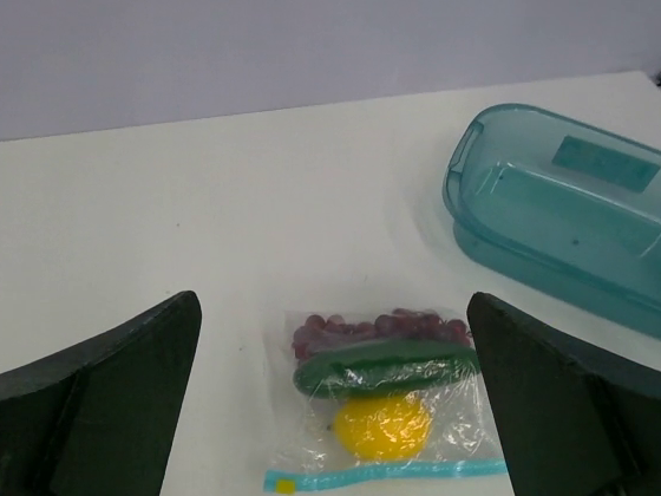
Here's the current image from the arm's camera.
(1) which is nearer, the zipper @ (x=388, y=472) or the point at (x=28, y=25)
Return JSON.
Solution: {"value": "zipper @ (x=388, y=472)"}
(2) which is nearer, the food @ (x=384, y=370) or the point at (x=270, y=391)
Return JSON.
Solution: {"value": "food @ (x=384, y=370)"}
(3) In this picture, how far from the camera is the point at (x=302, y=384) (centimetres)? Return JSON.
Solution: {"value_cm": 38.5}
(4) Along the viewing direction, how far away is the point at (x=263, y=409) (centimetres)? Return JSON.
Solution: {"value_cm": 44.4}
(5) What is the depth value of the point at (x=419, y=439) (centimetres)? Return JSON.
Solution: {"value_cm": 39.4}
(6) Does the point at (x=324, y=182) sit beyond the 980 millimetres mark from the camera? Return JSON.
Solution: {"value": false}
